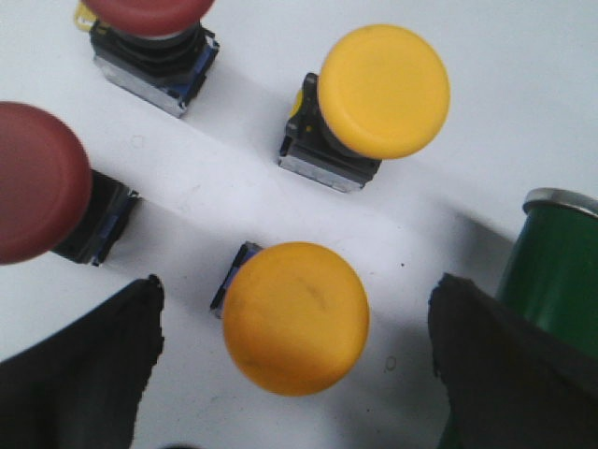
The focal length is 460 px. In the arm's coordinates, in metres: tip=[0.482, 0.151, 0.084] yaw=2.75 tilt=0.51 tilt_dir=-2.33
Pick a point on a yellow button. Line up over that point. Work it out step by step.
Yellow button: pixel (295, 313)
Going straight down, the gripper lands at: (296, 335)
Gap right in the picture ≈ 0.000 m
Gap up in the picture ≈ 0.005 m
Picture right, in the arm's axes = (cos(yaw), sin(yaw)) = (cos(2.75), sin(2.75)) = (-0.924, 0.382)
Picture up, in the arm's axes = (-sin(yaw), cos(yaw)) = (-0.382, -0.924)
Move = gap right × picture right + gap up × picture up = 0.000 × (-0.924, 0.382) + 0.005 × (-0.382, -0.924) = (-0.002, -0.005) m
New position = tip + move = (0.482, 0.151) + (-0.002, -0.005) = (0.480, 0.146) m
Length of the move = √((-0.002)² + (-0.005)²) = 0.005 m
Lined up before moving (within 0.02 m)? 0.005 < 0.02, so yes
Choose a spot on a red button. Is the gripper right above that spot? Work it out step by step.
Red button: pixel (44, 164)
Going straight down, the gripper lands at: (296, 335)
Gap right in the picture ≈ -0.063 m
Gap up in the picture ≈ 0.040 m
Picture right, in the arm's axes = (cos(yaw), sin(yaw)) = (cos(2.75), sin(2.75)) = (-0.924, 0.382)
Picture up, in the arm's axes = (-sin(yaw), cos(yaw)) = (-0.382, -0.924)
Move = gap right × picture right + gap up × picture up = -0.063 × (-0.924, 0.382) + 0.040 × (-0.382, -0.924) = (0.043, -0.061) m
New position = tip + move = (0.482, 0.151) + (0.043, -0.061) = (0.525, 0.090) m
Length of the move = √(0.043² + (-0.061)²) = 0.075 m
Lined up (within 0.02 m)? 0.075 ≥ 0.02, so no
